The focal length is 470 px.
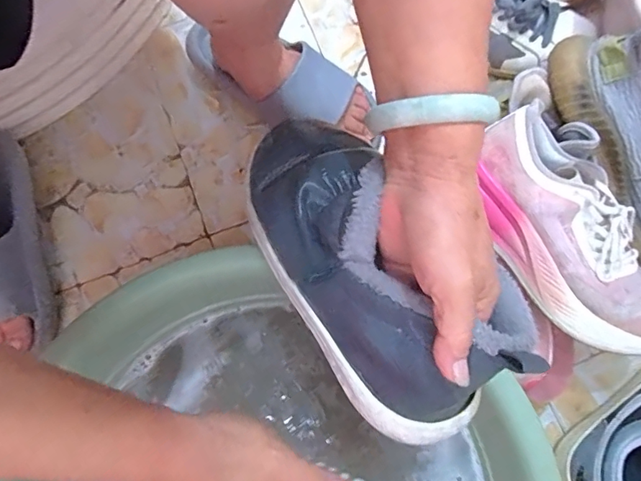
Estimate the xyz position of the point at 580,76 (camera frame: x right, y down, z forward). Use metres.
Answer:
(0.267, -0.169, 0.474)

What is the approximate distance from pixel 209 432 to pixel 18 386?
0.108 meters

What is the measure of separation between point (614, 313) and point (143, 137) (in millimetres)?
556

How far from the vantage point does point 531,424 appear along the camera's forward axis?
36.1 centimetres

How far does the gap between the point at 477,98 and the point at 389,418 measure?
0.202m

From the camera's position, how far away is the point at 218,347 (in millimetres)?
457

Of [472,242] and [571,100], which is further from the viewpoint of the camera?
[571,100]

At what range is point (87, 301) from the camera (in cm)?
56.5

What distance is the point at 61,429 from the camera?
26.3cm

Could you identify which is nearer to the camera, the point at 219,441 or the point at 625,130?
the point at 219,441

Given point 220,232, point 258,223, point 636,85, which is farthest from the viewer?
point 220,232

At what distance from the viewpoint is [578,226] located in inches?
16.65

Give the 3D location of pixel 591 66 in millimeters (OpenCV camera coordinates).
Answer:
(276, -178, 470)

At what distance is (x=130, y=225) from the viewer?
0.586 m

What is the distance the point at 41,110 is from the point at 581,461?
0.729 m

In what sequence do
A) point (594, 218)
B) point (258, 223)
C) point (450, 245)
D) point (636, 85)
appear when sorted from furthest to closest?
1. point (636, 85)
2. point (594, 218)
3. point (258, 223)
4. point (450, 245)

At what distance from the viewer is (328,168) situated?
0.350 m

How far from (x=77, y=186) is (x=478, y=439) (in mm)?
536

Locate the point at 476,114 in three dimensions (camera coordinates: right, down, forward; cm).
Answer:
(8.3, -6.7, 24.7)

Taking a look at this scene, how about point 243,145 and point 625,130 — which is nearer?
point 625,130

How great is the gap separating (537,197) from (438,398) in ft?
0.759

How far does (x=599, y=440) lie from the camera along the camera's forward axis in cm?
44.9

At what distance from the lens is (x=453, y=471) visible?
1.373 feet
